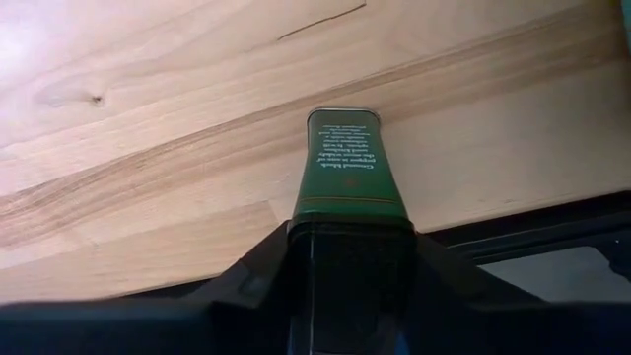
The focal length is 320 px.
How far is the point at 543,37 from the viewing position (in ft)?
0.41

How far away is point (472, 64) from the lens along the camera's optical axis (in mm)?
132

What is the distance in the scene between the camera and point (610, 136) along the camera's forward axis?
14.4cm

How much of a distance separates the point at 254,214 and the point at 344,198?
10.2cm

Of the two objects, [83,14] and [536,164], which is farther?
[536,164]

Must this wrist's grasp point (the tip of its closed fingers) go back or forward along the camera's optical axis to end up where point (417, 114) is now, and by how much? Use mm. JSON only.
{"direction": "forward", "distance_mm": 36}

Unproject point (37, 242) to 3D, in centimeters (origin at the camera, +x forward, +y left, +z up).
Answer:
(20.3, 17.7, -4.2)

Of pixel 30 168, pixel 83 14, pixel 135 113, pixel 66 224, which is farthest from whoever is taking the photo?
pixel 66 224

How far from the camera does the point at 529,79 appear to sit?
0.13 meters

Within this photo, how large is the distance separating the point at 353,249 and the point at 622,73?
0.14 metres

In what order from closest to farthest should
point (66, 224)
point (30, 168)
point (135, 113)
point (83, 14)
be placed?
1. point (83, 14)
2. point (135, 113)
3. point (30, 168)
4. point (66, 224)

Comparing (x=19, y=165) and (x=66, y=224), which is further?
(x=66, y=224)

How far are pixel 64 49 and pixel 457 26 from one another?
0.548 feet

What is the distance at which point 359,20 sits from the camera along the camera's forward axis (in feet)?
0.42

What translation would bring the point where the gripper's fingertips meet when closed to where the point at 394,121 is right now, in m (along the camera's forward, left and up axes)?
(0.039, -0.027, 0.044)

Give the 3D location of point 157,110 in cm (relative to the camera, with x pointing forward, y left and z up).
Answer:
(15.1, 7.4, 3.1)

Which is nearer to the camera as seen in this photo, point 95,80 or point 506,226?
point 95,80

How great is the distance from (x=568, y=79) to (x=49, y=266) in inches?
12.38

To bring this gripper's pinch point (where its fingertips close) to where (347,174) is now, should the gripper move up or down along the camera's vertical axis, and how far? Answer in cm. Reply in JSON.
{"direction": "up", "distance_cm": 1.9}

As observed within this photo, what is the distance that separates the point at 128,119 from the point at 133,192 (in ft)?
0.15

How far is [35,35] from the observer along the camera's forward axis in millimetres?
137

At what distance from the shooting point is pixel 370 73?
138 mm

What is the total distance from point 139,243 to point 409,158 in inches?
6.65

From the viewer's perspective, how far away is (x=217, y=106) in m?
0.15

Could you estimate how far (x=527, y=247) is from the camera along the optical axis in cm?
17.4

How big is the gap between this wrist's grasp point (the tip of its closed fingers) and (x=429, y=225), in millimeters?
87

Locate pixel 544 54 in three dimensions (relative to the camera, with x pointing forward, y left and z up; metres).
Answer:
(0.128, -0.093, 0.050)
